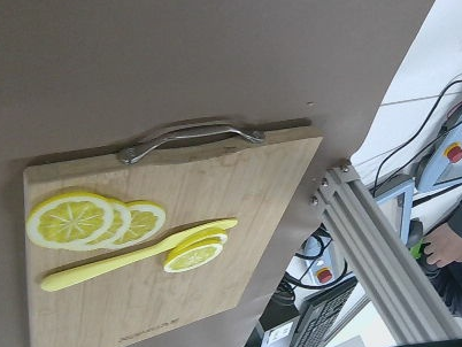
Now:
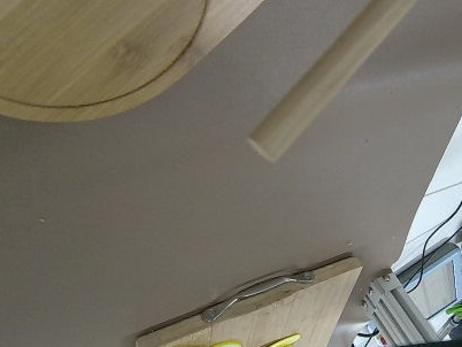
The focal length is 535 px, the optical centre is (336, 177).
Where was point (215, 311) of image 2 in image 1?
[136, 152]
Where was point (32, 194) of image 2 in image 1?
out of view
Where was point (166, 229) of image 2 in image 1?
out of view
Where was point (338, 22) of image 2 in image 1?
out of view
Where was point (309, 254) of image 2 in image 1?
[262, 103]
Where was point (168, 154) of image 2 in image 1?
out of view
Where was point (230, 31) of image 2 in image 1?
out of view
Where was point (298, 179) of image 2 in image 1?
out of view
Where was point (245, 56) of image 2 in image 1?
out of view
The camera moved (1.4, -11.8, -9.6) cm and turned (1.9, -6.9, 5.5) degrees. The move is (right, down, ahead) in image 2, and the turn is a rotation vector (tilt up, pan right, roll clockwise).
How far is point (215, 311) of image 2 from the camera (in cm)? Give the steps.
In image 1: (136, 152)
Lens distortion: small
Without the rotation = (136, 152) rotated by (-1.9, 6.9, -5.5) degrees = (206, 186)
Shift in y = 186 − 311 = -125 px
Pixels from centre = 186 − 177 = 9 px
Depth = (focal length × move down − pixels from centre × move ahead) ÷ shift = (535 × (-11.8) − 9 × (-9.6)) ÷ (-125) = (-6313 − (-86.4)) ÷ (-125) = -6226.6 ÷ (-125) = 49.8 cm
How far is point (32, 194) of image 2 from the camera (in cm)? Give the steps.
In image 1: out of view, so can't triangulate
Depth by eye ≈ 30.0 cm
